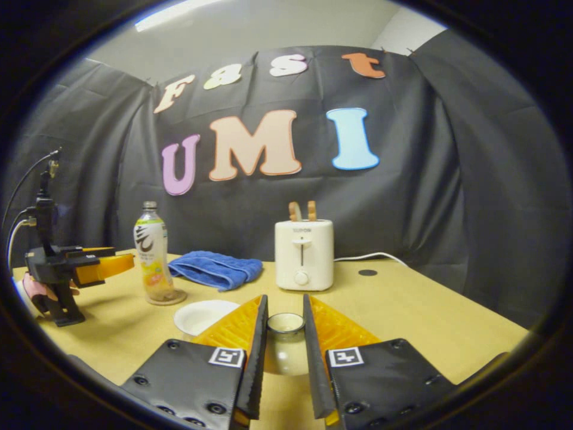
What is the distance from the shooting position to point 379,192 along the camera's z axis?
2.148 feet

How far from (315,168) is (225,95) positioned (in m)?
0.686

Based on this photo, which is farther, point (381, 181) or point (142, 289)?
point (381, 181)

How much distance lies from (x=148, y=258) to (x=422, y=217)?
85.2cm

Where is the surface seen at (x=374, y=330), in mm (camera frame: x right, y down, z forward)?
(137, 204, 224)

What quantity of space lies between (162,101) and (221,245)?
1.222 metres

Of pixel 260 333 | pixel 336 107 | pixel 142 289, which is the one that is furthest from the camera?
pixel 336 107

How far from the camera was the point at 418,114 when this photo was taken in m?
0.576

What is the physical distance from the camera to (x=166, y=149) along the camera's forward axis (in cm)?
88.5

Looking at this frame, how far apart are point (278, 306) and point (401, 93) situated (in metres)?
1.069

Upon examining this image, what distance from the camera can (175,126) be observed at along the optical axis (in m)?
0.872

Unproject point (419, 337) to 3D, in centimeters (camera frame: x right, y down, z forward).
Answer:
(19.4, 20.1, 17.3)

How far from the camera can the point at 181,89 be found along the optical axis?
2.882 feet

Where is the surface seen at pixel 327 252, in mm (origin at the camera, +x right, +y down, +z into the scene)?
(93, 94, 413)

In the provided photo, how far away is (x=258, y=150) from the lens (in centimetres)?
76.3

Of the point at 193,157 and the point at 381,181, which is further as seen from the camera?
the point at 193,157

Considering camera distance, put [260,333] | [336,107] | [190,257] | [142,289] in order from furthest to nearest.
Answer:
[336,107] > [190,257] > [142,289] > [260,333]

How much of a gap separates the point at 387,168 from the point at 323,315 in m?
0.711

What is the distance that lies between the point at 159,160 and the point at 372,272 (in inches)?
47.41

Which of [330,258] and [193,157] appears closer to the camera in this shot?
[330,258]

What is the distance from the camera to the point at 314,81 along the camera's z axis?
2.344 ft

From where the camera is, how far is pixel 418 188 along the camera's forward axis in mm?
612

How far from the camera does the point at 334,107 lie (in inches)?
27.73
